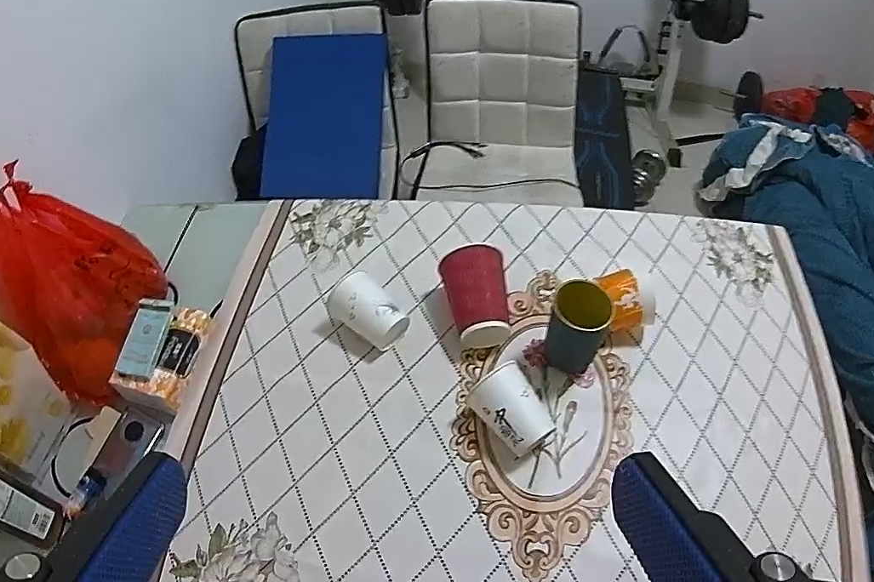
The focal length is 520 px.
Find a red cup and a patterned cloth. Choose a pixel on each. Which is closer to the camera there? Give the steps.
Red cup: at (476, 287), depth ~ 61.6 cm
Patterned cloth: at (359, 491), depth ~ 54.1 cm
Compare the depths: 54.1 < 61.6
Closer to the camera: patterned cloth
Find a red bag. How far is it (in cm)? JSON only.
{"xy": [61, 278], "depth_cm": 56.6}
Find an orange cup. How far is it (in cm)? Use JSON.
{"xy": [623, 299], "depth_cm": 58.6}
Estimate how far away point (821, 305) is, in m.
1.076
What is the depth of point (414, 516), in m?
0.519
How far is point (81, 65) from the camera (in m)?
0.681
